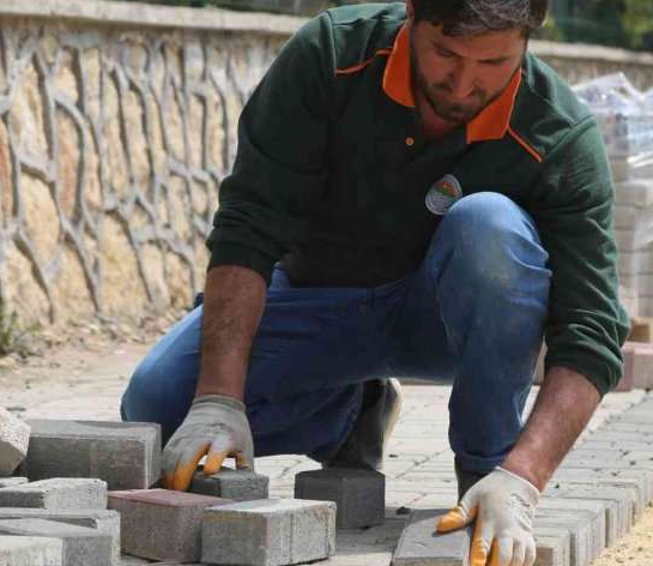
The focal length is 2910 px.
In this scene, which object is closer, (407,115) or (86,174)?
(407,115)

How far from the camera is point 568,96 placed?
708 cm

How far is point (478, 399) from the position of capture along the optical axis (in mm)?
6857

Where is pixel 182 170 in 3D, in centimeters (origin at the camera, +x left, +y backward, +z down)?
(79, -1606, -62)

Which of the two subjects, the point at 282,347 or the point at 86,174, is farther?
the point at 86,174

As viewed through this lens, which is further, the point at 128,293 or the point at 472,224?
the point at 128,293

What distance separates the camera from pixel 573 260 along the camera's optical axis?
6763 mm

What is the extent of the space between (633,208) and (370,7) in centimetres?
734

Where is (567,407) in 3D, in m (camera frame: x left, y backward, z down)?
(-0.53, -6.44, 0.27)

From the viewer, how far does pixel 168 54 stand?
52.2ft

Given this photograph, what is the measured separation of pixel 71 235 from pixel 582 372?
7784mm

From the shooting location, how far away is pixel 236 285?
690 cm

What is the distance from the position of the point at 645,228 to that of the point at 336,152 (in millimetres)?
7610

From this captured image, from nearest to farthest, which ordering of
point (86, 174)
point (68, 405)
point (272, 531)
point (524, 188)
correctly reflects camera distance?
point (272, 531)
point (524, 188)
point (68, 405)
point (86, 174)

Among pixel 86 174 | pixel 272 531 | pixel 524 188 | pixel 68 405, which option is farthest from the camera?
pixel 86 174

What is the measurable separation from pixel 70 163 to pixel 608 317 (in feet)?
25.5

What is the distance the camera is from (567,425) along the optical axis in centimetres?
645

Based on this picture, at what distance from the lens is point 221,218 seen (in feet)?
23.0

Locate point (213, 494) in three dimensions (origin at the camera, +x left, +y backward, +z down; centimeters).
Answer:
(25, -643, 47)

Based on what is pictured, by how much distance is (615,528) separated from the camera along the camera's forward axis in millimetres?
7416

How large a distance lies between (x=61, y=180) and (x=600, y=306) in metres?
7.58

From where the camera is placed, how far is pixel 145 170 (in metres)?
15.4

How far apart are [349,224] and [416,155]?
0.40m
